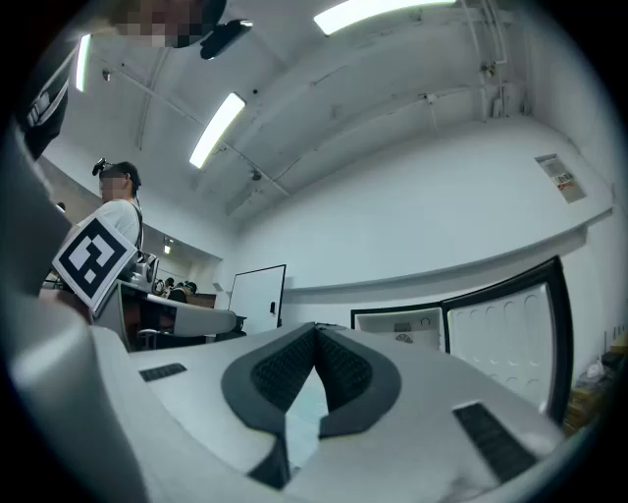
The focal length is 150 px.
the fridge at (x=397, y=325) distance from the spot at (x=421, y=157) = 1.59 meters.
distance from camera to the fridge at (x=397, y=325) = 0.66 meters.
measured depth of the spot at (x=419, y=228) = 1.01 meters.
the spot at (x=377, y=193) / the spot at (x=396, y=198) distance = 0.23 meters.
the spot at (x=209, y=324) → the spot at (x=419, y=228) length = 1.30 meters.
